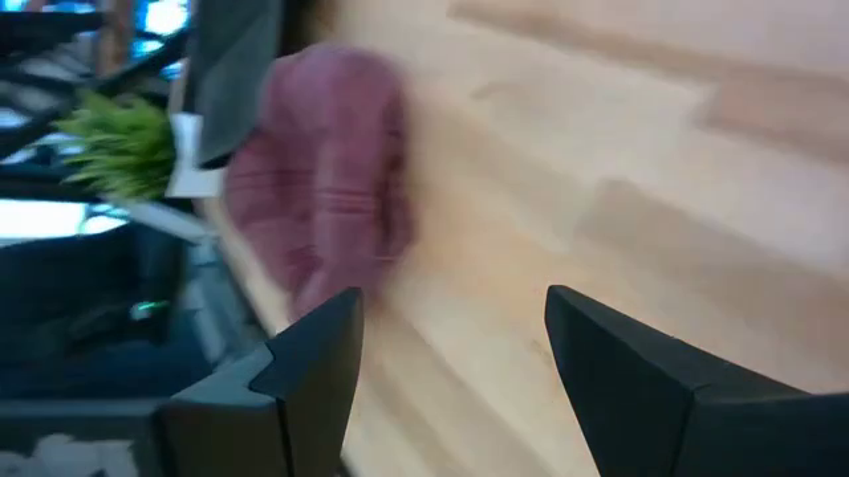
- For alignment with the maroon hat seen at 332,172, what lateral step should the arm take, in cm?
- Around 6.1 cm left.
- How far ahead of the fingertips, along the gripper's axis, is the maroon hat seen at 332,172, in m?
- Roughly 0.140 m.
